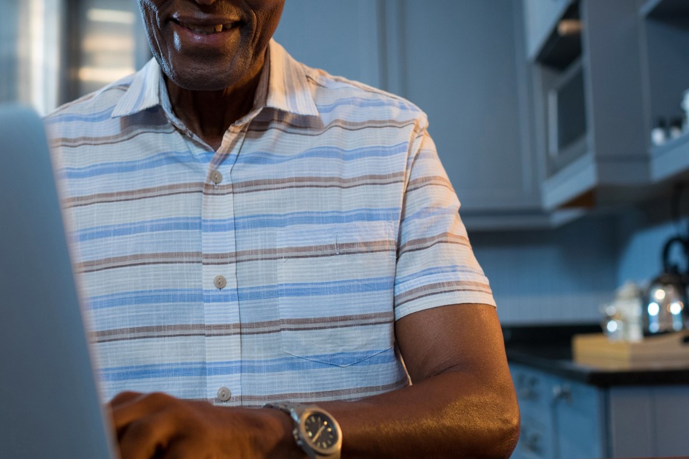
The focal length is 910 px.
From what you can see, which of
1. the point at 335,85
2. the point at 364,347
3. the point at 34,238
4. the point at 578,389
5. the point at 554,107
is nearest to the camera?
the point at 34,238

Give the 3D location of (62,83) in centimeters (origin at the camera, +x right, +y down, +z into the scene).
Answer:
(-110, -57, 353)

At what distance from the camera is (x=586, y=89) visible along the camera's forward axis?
8.42 feet

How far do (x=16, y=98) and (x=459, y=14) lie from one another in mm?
1728

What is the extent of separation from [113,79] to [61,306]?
3474 mm

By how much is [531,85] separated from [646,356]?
154 centimetres

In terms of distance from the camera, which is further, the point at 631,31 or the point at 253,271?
the point at 631,31

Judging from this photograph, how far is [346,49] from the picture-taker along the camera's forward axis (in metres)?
3.45

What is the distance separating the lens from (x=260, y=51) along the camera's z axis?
1166 mm

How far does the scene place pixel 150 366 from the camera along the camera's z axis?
108 cm

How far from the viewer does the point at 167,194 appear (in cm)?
115

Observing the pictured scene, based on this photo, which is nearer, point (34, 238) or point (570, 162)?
point (34, 238)

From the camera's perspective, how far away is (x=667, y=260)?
2.77m

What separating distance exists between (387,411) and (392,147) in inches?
18.9

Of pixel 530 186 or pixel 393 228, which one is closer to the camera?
pixel 393 228

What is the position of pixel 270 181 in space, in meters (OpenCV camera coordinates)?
(-0.09, -0.06, 1.14)

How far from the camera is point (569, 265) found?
147 inches

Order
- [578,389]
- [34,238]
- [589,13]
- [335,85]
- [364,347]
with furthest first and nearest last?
[589,13] > [578,389] > [335,85] > [364,347] > [34,238]

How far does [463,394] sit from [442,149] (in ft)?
8.72

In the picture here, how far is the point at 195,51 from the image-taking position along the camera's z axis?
1.10 metres

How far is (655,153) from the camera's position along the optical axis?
7.84ft

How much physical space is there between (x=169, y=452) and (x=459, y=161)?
296 centimetres

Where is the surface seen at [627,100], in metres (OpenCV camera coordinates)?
(0.76, -0.35, 2.47)
